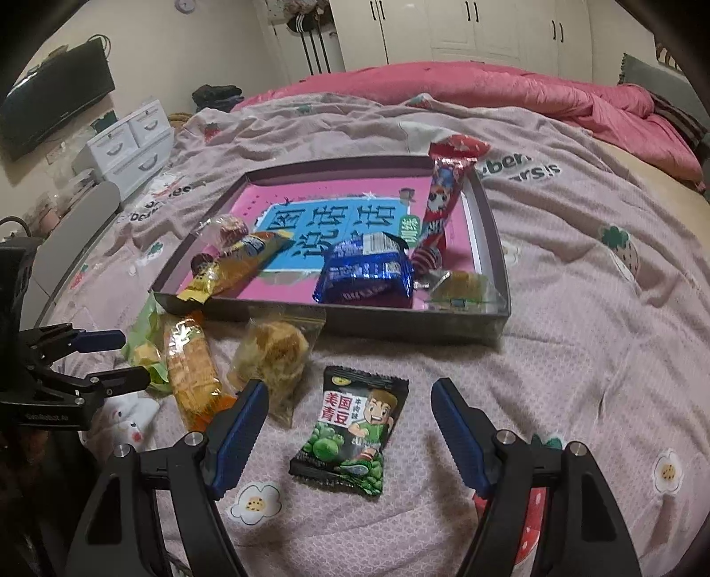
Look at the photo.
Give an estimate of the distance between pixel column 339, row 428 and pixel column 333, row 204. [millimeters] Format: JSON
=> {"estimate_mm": 239}
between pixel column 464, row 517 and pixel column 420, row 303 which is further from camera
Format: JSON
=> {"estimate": "pixel column 420, row 303"}
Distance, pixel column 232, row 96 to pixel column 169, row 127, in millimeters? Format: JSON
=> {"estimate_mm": 756}
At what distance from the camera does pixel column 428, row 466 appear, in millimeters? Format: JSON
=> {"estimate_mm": 126}
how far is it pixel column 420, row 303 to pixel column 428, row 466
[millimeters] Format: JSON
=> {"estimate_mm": 110}
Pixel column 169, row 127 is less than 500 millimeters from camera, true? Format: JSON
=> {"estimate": false}
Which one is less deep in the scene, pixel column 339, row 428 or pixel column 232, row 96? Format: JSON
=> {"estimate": "pixel column 339, row 428"}
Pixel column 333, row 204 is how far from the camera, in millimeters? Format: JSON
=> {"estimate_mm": 289}
